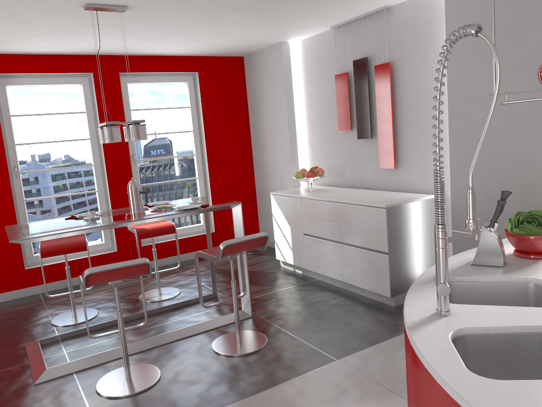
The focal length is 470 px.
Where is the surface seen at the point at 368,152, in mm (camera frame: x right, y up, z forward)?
(1011, 526, 4885)

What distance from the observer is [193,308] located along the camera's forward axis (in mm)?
4358

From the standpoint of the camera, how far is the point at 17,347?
151 inches

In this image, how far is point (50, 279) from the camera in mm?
5316

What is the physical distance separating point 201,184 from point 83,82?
74.6 inches

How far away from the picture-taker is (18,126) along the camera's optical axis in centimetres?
514

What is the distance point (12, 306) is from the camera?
16.0 feet

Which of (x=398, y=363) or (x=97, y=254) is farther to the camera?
(x=97, y=254)

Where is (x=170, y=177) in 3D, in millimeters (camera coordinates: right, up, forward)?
(-1300, 333, 6084)

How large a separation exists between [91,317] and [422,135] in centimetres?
346

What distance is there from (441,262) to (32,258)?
4979 mm

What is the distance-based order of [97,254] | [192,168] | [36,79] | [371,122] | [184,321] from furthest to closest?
1. [192,168]
2. [97,254]
3. [36,79]
4. [371,122]
5. [184,321]

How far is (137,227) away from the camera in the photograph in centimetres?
462

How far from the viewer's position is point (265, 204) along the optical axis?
21.1 feet

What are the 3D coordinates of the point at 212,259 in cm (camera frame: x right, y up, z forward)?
(-41, -39, 325)

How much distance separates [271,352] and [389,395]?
0.95 m

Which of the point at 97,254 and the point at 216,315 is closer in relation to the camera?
the point at 216,315

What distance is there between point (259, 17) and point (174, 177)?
2535mm

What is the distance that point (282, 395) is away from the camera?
2.79m

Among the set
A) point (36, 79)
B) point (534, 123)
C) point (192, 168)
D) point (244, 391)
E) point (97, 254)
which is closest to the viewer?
point (244, 391)

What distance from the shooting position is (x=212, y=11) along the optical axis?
13.0 feet

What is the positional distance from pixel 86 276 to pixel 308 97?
3.68 metres

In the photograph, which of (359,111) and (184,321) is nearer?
(184,321)
